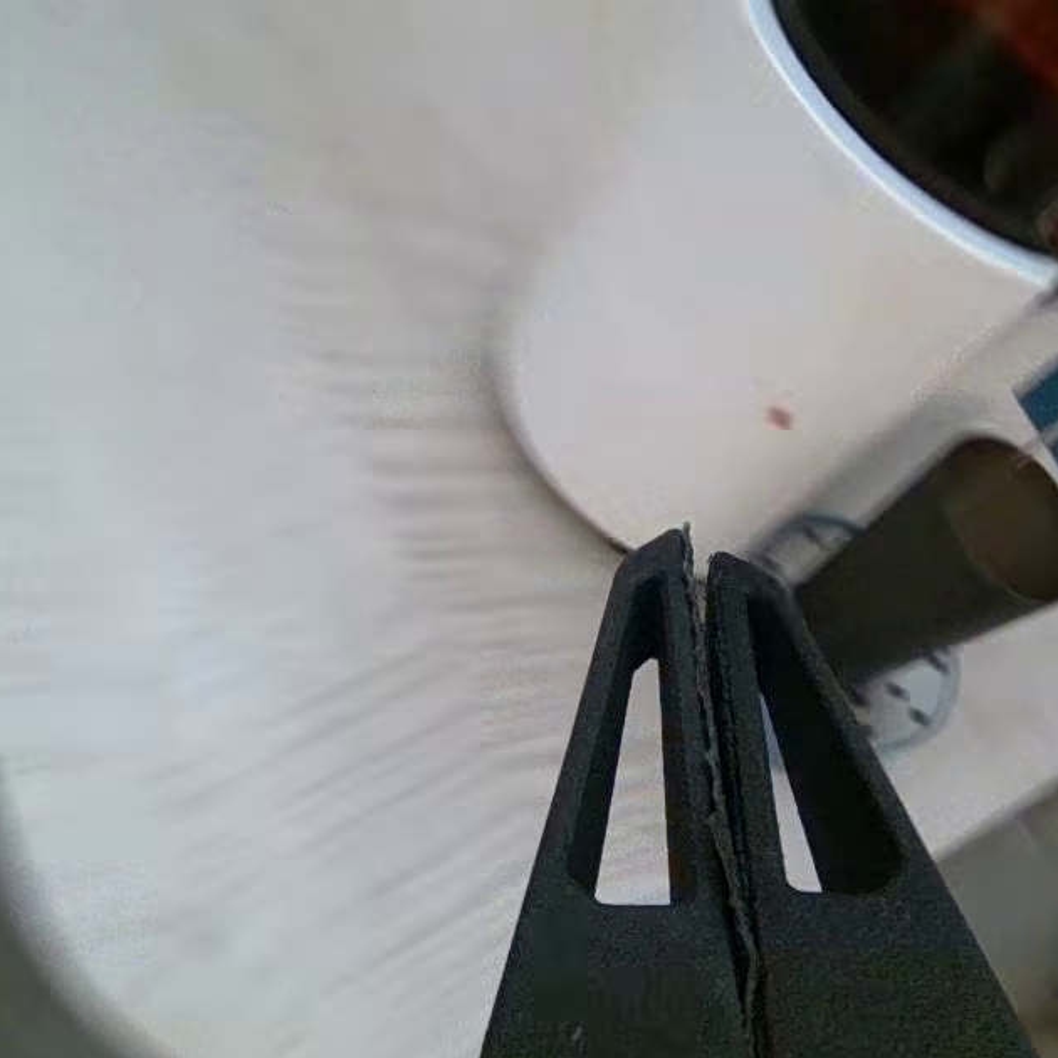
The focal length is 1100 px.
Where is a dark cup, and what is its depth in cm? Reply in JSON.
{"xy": [971, 556], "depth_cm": 41.9}
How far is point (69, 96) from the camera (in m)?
0.531
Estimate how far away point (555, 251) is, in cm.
49.2
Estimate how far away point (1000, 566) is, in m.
0.445
